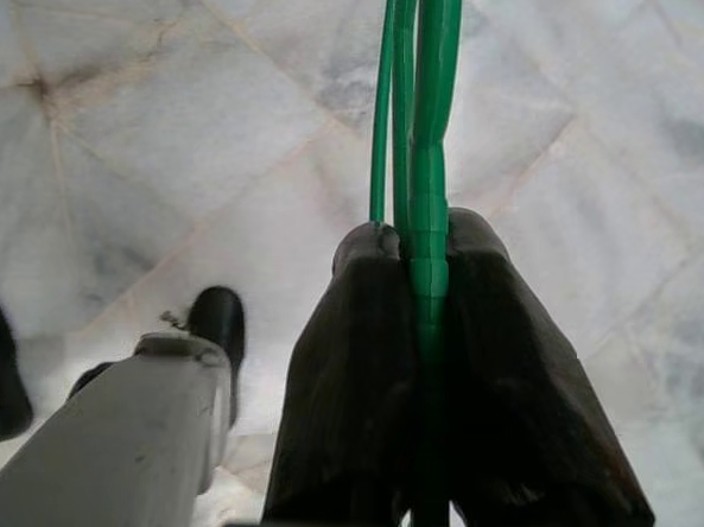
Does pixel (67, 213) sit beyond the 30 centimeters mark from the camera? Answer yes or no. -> Yes.
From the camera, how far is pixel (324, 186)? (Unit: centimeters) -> 63.4 centimeters.
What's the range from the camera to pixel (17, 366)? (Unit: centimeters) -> 59.3 centimeters.
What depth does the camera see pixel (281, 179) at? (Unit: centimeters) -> 62.5 centimeters.
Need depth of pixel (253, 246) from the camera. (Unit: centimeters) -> 62.5 centimeters.
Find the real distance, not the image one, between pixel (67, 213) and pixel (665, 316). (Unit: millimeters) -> 843 millimeters.
